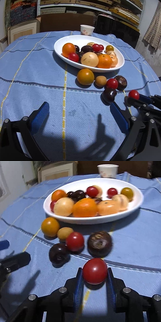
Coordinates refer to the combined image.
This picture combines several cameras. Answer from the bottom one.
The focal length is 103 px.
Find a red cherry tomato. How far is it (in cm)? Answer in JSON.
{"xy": [94, 270], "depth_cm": 10.4}
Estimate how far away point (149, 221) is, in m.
0.201
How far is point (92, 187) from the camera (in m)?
0.210
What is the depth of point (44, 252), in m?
0.169
